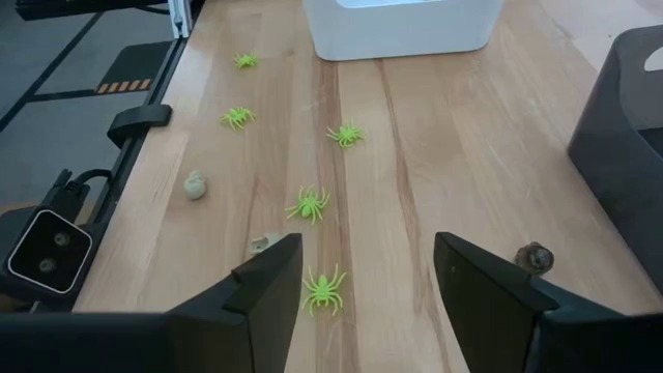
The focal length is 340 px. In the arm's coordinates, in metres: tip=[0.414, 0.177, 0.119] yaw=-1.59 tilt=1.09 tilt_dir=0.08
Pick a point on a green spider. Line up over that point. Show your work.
Green spider: at (323, 290)
Spot straight below the gripper: (387, 341)
Error right in the picture ~ -0.036 m
Error up in the picture ~ 0.030 m
Picture right, in the arm's axes = (cos(yaw), sin(yaw)) = (cos(-1.59), sin(-1.59)) = (-0.019, -1.000)
Picture up, in the arm's axes = (-sin(yaw), cos(yaw)) = (1.000, -0.019)
Move = error right * picture right + error up * picture up = -0.036 * (-0.019, -1.000) + 0.030 * (1.000, -0.019) = (0.031, 0.035) m
New position = tip + move = (0.414, 0.177) + (0.031, 0.035) = (0.445, 0.212) m
Length of the move = sqrt(0.031**2 + 0.035**2) = 0.047 m
Lined up before moving (within 0.02 m)? 0.047 >= 0.02, so no
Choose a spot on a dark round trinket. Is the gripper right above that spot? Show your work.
Dark round trinket: at (535, 257)
Spot straight below the gripper: (387, 341)
Error right in the picture ~ 0.087 m
Error up in the picture ~ 0.038 m
Picture right, in the arm's axes = (cos(yaw), sin(yaw)) = (cos(-1.59), sin(-1.59)) = (-0.019, -1.000)
Picture up, in the arm's axes = (-sin(yaw), cos(yaw)) = (1.000, -0.019)
Move = error right * picture right + error up * picture up = 0.087 * (-0.019, -1.000) + 0.038 * (1.000, -0.019) = (0.036, -0.088) m
New position = tip + move = (0.414, 0.177) + (0.036, -0.088) = (0.450, 0.089) m
Length of the move = sqrt(0.036**2 + (-0.088)**2) = 0.095 m
Lined up (within 0.02 m)? 0.095 >= 0.02, so no
